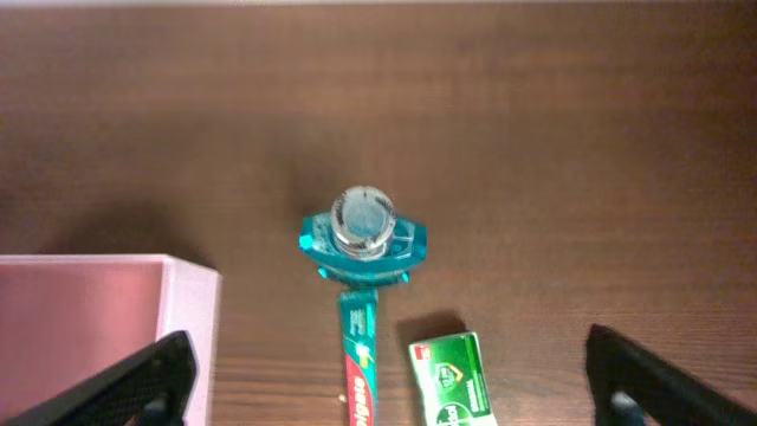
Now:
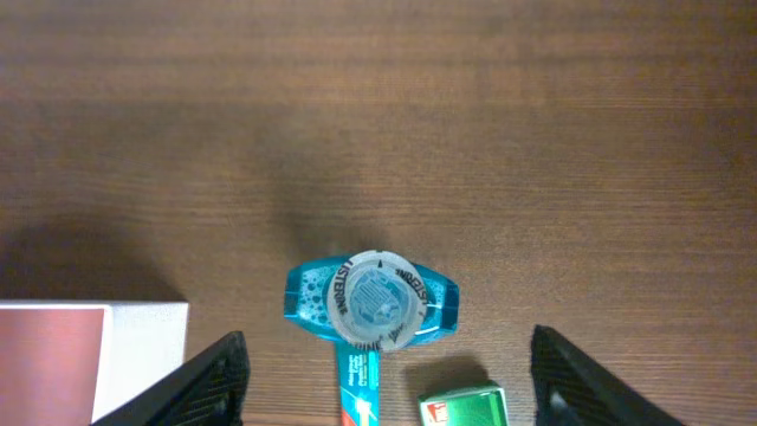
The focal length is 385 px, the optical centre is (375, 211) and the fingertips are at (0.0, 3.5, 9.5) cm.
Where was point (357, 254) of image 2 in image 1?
[349, 189]
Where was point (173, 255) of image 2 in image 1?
[205, 232]
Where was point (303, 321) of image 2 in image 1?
[313, 251]
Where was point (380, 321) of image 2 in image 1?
[365, 229]
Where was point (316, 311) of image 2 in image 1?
[323, 243]
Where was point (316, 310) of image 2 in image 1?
[323, 242]
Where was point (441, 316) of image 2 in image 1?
[412, 246]
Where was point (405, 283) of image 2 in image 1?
[381, 206]
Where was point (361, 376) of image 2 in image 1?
[360, 326]
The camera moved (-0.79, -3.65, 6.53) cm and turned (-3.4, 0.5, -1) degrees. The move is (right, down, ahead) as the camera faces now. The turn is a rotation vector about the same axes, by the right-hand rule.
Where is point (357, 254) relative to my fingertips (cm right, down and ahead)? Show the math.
Match in image 1: (349, 189)
Lens distortion: small
Without the rotation = (349, 189) rotated by (3.4, -0.5, 1) degrees = (346, 165)
Disparity in y = 165 - 254 = -89 px
Pixels from centre = 165 - 211 = -46 px
Depth = (focal length · move down - pixels from centre · move ahead) / disparity = (385 · (-3.65) - (-46) · 6.53) / (-89) = (-1405.25 - (-300.38)) / (-89) = -1104.87 / (-89) = 12.4 cm
Right of the camera = (x - centre x) · depth / focal length = (357 - 375) · 12.4 / 385 = -0.6 cm
Down from the camera = (y - centre y) · depth / focal length = (254 - 211) · 12.4 / 385 = 1.4 cm
Offset = (right, down, depth) - fingertips = (-0.6, 1.4, 12.4) - (0.0, 3.5, 9.5) = (-0.6, -2.1, 2.9) cm
If I closed now, would that point be between the fingertips? no
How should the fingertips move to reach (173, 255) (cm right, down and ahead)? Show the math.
Match in image 1: (205, 232)
Lens distortion: small
Without the rotation = (205, 232) rotated by (3.4, -0.5, 1) degrees = (201, 206)
Disparity in y = 206 - 255 = -49 px
Pixels from centre = 206 - 211 = -5 px
Depth = (focal length · move down - pixels from centre · move ahead) / disparity = (385 · (-3.65) - (-5) · 6.53) / (-49) = (-1405.25 - (-32.65)) / (-49) = -1372.6 / (-49) = 28.0 cm
Right of the camera = (x - centre x) · depth / focal length = (173 - 375) · 28.0 / 385 = -14.7 cm
Down from the camera = (y - centre y) · depth / focal length = (255 - 211) · 28.0 / 385 = 3.2 cm
Offset = (right, down, depth) - fingertips = (-14.7, 3.2, 28.0) - (0.0, 3.5, 9.5) = (-14.7, -0.3, 18.5) cm
If I closed now, would that point be between the fingertips? no
